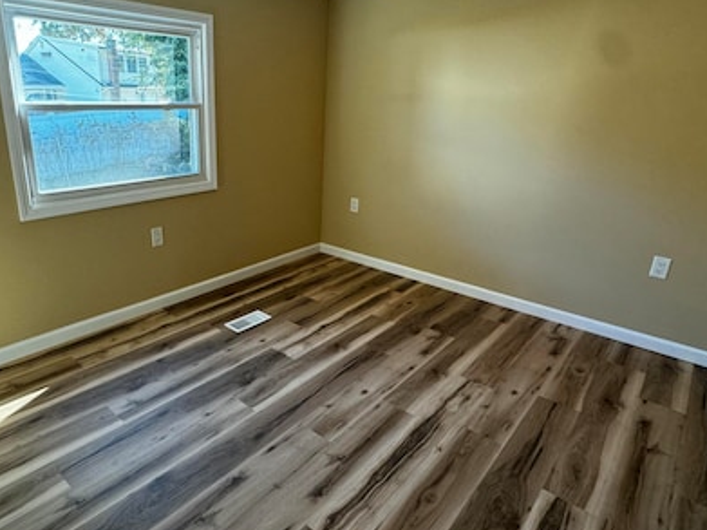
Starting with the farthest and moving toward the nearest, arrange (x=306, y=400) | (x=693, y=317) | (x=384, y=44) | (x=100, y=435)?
(x=384, y=44) > (x=693, y=317) > (x=306, y=400) > (x=100, y=435)

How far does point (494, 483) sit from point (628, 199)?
1.84 metres

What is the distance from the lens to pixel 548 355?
2.83 meters

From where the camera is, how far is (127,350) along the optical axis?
8.08 feet

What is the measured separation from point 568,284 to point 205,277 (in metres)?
2.42

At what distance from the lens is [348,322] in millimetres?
2995

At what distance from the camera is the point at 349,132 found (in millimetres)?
3780

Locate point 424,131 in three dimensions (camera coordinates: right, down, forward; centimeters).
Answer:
(48, -100, 345)

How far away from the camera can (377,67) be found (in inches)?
138

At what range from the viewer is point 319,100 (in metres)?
3.74

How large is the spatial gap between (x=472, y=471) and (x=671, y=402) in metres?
1.20

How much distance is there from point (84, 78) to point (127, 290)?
1.27 m

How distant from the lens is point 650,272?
2.89 m

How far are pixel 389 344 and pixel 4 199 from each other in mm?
2211

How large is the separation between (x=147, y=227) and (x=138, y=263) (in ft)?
0.78

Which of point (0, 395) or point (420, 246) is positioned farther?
point (420, 246)

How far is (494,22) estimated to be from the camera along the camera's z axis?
9.76 ft

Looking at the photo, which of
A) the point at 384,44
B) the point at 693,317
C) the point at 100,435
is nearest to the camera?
the point at 100,435

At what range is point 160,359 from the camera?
94.9 inches

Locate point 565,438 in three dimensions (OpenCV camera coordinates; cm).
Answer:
(86, 73, 216)

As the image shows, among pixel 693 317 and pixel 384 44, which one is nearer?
pixel 693 317

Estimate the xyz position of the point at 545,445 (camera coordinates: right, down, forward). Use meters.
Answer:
(0.76, 0.74, 2.11)

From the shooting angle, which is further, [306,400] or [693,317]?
[693,317]
